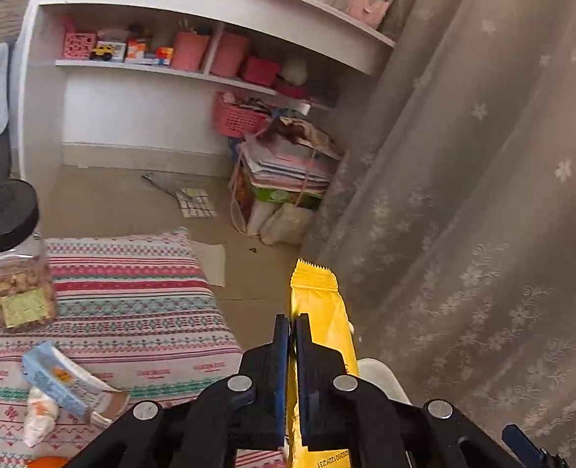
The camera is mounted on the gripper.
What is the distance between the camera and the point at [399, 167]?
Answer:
Around 61.9 cm.
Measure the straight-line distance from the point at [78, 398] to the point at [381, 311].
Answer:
Around 63.3 cm.
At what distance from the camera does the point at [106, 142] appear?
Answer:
Around 96.8 cm.
